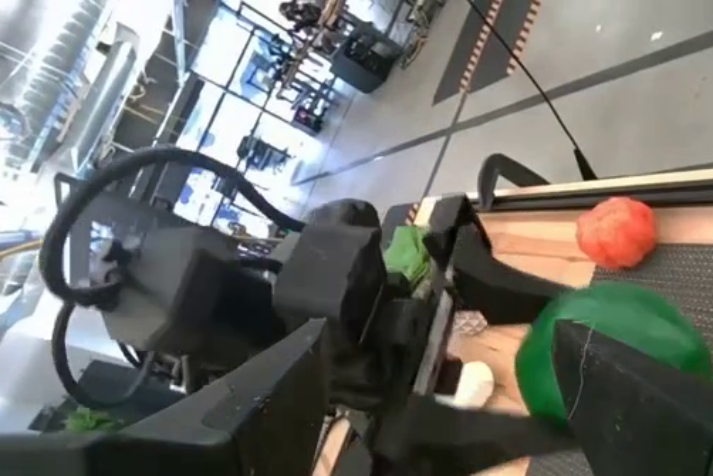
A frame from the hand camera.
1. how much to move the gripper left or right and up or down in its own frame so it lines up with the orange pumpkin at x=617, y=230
right by 19.5 cm, down by 7.7 cm
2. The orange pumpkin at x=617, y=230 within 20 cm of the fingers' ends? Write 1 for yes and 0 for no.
0
